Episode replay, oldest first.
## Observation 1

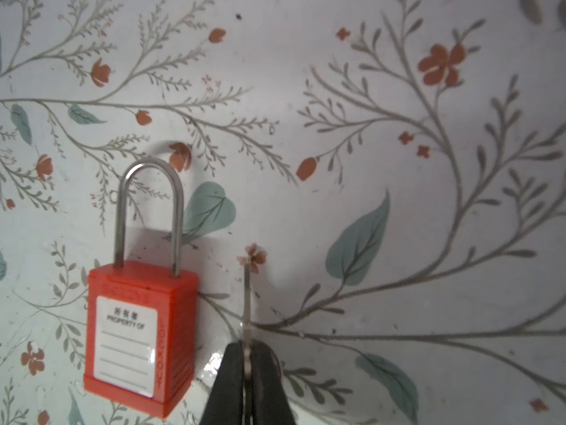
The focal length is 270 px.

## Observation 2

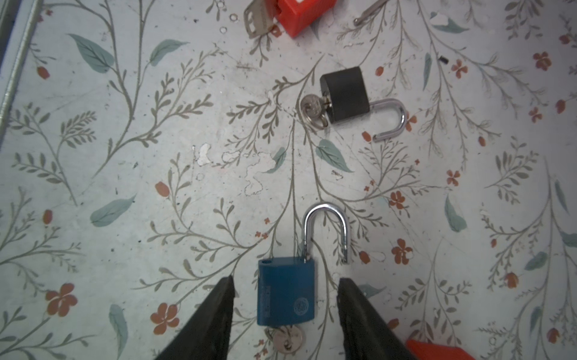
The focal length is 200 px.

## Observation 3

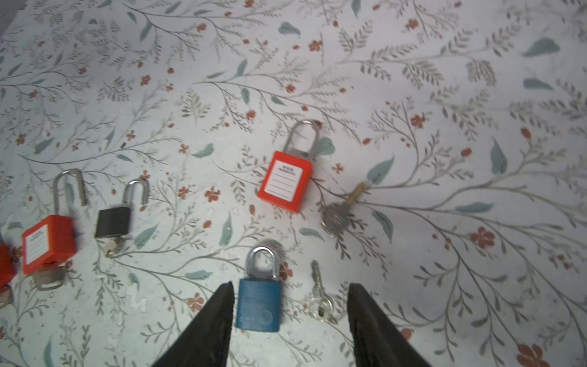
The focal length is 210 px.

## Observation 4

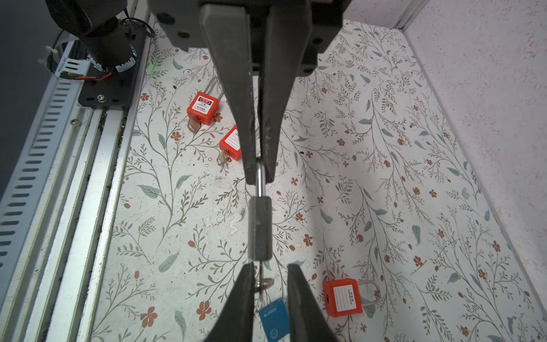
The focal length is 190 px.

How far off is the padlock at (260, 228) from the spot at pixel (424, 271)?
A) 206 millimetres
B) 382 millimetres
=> B)
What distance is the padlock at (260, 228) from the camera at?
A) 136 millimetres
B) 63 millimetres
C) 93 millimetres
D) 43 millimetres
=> C)
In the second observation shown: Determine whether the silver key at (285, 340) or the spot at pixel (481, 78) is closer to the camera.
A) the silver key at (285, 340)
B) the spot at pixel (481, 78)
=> A)
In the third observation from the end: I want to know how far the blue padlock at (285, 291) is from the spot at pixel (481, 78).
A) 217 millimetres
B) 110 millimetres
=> A)
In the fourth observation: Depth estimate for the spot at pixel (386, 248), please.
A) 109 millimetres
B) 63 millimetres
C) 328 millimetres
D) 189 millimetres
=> C)
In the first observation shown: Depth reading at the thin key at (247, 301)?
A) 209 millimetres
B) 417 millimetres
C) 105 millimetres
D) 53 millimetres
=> C)
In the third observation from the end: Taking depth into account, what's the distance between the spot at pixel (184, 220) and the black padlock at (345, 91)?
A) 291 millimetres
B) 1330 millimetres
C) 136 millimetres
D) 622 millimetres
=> C)
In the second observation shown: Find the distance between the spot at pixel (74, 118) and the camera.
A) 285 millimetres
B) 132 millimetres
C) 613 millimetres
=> B)
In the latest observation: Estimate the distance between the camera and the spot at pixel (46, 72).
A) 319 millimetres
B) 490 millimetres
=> A)
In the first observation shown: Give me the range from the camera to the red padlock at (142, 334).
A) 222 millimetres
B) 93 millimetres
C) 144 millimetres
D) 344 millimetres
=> B)
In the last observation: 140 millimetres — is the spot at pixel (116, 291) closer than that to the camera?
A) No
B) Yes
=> A)
